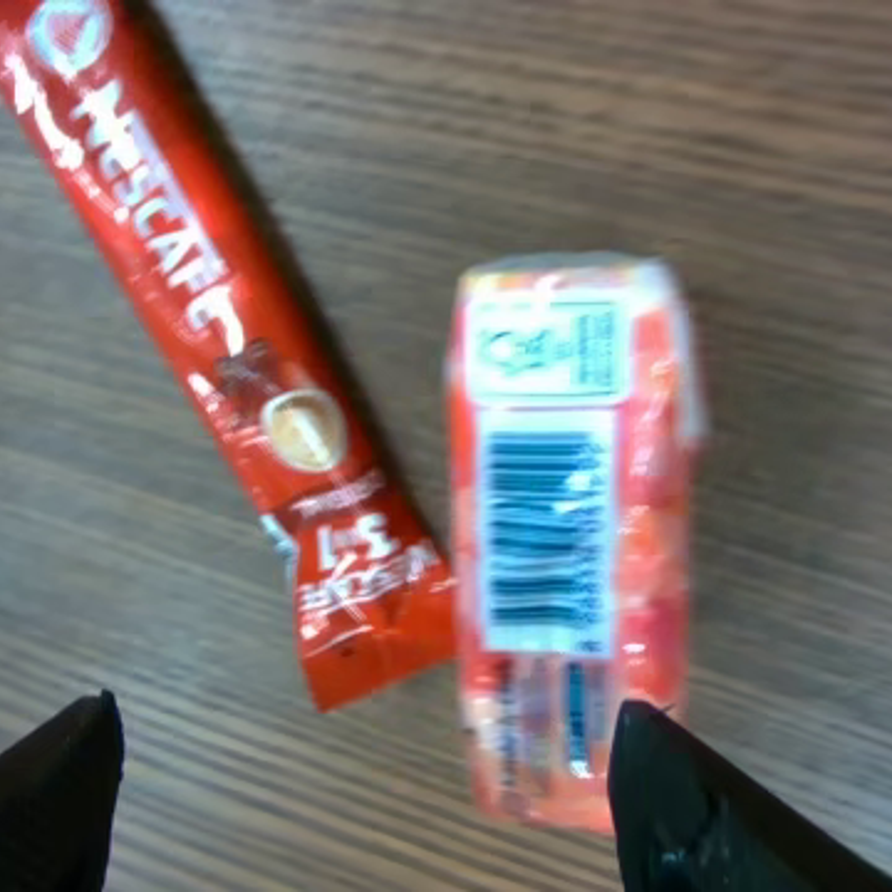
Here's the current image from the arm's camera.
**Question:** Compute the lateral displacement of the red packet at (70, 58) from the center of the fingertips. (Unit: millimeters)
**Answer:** left by 54

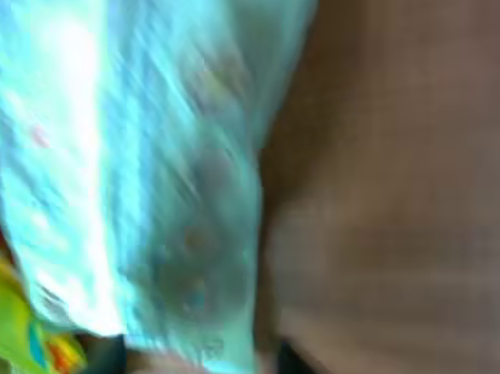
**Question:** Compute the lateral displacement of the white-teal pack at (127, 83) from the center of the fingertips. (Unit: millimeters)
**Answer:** left by 13

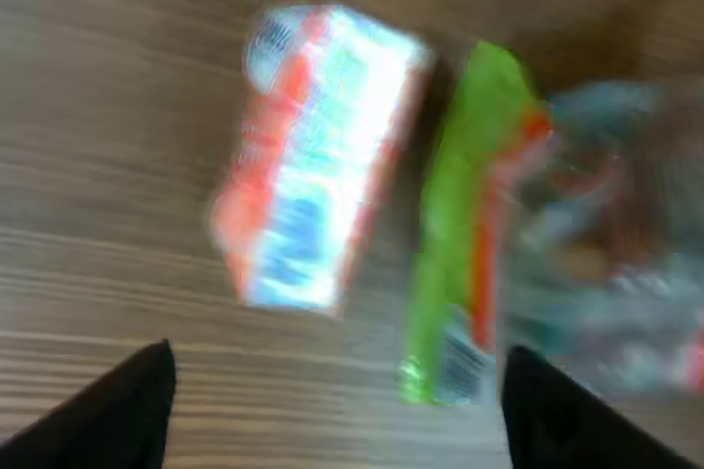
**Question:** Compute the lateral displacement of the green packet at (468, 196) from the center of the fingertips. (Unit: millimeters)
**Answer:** right by 42

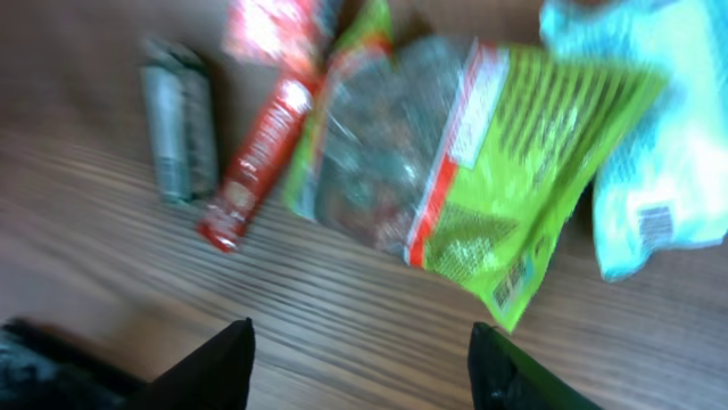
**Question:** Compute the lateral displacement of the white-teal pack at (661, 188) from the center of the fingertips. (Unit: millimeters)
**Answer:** right by 123

